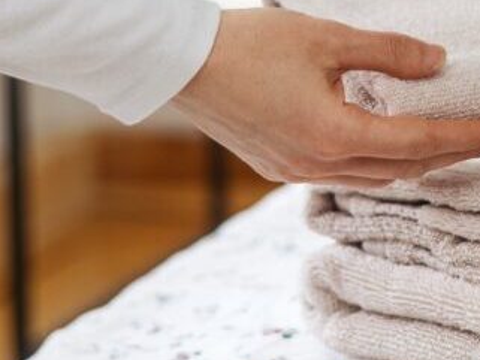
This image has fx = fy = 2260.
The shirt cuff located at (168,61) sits 1.24 m from the camera.
